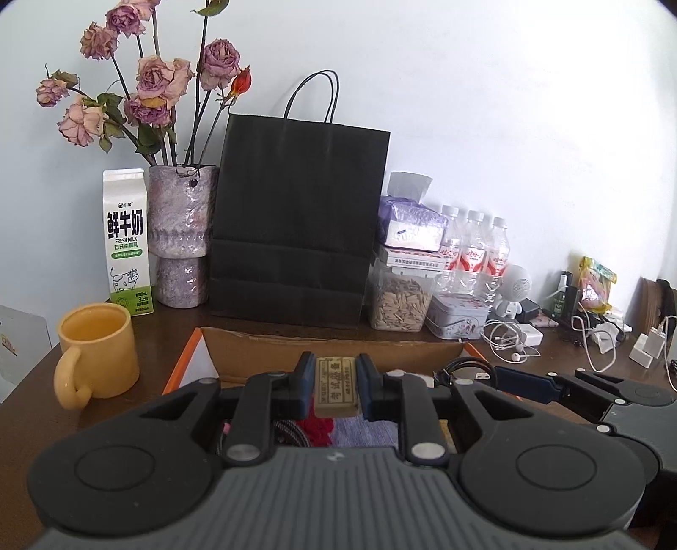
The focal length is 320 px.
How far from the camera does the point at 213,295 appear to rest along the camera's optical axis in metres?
0.493

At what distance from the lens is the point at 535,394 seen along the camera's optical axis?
171mm

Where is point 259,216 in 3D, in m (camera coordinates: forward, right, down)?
(0.464, -0.117, -0.099)

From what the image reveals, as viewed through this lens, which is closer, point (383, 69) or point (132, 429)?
point (132, 429)

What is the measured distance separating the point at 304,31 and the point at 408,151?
31.2 cm

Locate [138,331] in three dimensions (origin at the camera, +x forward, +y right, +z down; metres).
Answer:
(0.407, -0.298, 0.074)

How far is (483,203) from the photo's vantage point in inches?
23.55

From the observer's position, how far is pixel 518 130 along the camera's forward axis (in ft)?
1.806

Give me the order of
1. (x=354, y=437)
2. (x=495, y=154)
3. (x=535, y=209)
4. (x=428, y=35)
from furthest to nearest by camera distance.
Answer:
1. (x=535, y=209)
2. (x=495, y=154)
3. (x=428, y=35)
4. (x=354, y=437)

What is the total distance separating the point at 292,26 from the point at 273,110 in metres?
0.181

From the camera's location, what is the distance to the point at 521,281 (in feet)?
1.958

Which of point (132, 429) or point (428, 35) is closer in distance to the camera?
point (132, 429)

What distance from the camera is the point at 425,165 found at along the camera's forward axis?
0.563 metres

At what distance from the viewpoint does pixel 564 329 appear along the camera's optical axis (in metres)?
0.628

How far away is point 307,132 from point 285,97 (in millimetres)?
128

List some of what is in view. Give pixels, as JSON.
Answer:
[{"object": "open cardboard box", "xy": [334, 349]}, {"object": "small tan block", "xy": [336, 387]}]

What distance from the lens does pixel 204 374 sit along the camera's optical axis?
29.9 cm

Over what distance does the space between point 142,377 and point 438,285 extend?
1.706 ft
